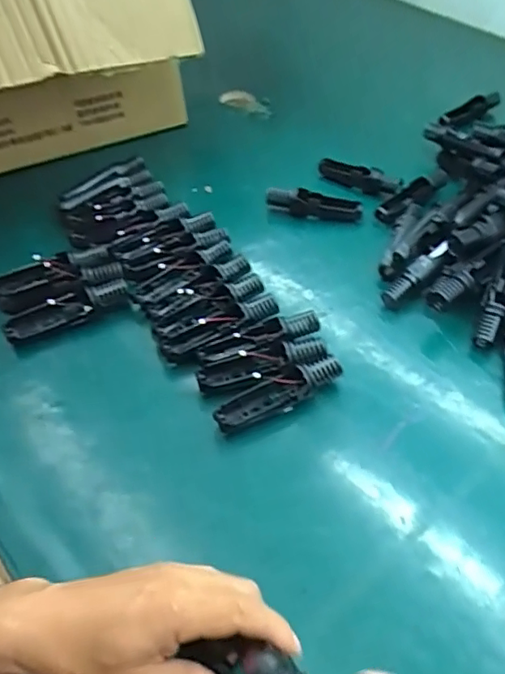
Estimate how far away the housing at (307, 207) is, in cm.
70.8
